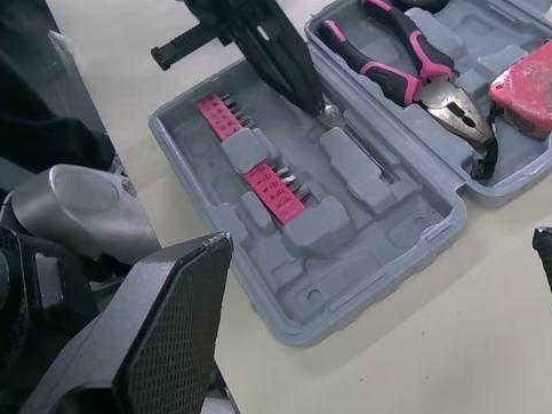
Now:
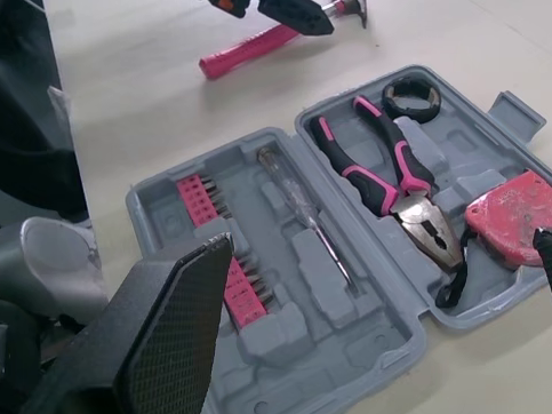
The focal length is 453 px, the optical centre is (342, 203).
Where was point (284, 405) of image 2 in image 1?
[336, 288]
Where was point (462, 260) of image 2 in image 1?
[492, 135]
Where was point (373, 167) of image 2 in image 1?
[390, 62]
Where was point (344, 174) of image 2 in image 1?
[362, 72]
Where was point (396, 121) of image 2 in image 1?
[407, 13]
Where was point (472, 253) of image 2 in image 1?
[501, 129]
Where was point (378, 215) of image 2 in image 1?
[403, 105]
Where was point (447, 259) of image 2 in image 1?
[477, 135]
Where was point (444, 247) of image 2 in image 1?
[472, 125]
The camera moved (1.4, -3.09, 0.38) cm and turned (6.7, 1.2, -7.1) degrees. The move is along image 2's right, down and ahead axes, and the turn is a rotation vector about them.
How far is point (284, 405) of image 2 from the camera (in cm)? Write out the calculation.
Match in image 1: (336, 288)
Lens distortion: small
With the camera's turn undone = (336, 288) rotated by (-6.7, -1.2, 7.1) degrees = (312, 342)
Parallax in y = 342 - 405 = -63 px
Pixels from centre = 342 - 203 = 139 px
Depth = (focal length × move down - pixels from centre × move ahead) / parallax = (453 × (-3.09) - 139 × 0.38) / (-63) = (-1399.77 - 52.82) / (-63) = -1452.59 / (-63) = 23.1 cm
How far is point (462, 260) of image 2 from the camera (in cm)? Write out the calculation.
Match in image 1: (492, 135)
Lens distortion: small
With the camera's turn undone = (492, 135) rotated by (-6.7, -1.2, 7.1) degrees = (484, 207)
Parallax in y = 207 - 260 = -53 px
Pixels from centre = 207 - 203 = 4 px
Depth = (focal length × move down - pixels from centre × move ahead) / parallax = (453 × (-3.09) - 4 × 0.38) / (-53) = (-1399.77 - 1.52) / (-53) = -1401.29 / (-53) = 26.4 cm
